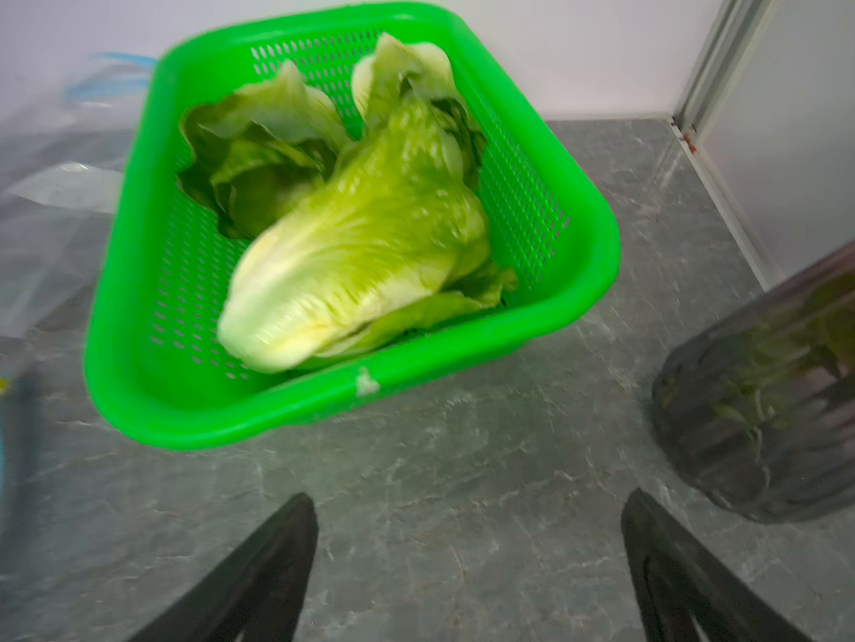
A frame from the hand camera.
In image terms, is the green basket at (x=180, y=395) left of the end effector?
Yep.
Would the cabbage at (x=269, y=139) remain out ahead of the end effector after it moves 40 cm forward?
Nope.
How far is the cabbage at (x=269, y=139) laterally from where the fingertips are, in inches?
left 5.2
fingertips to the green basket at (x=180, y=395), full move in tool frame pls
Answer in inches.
left 5.4, down 0.8, forward 2.8
